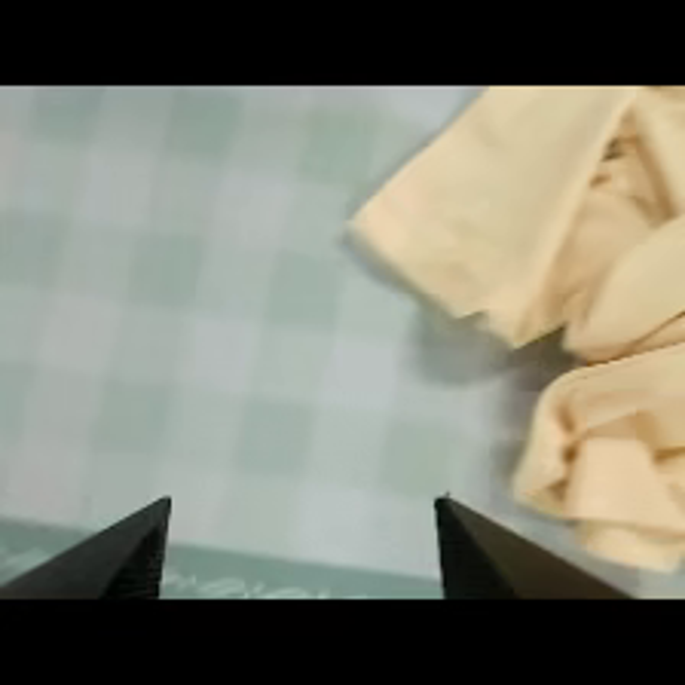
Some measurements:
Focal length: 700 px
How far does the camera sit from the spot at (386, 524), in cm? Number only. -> 38.7
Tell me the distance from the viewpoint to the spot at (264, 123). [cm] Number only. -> 40.4
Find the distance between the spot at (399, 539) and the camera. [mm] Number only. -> 387
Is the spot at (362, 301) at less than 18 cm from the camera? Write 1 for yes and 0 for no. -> 0
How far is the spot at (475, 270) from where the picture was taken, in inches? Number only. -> 15.3
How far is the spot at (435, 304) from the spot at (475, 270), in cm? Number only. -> 2.8
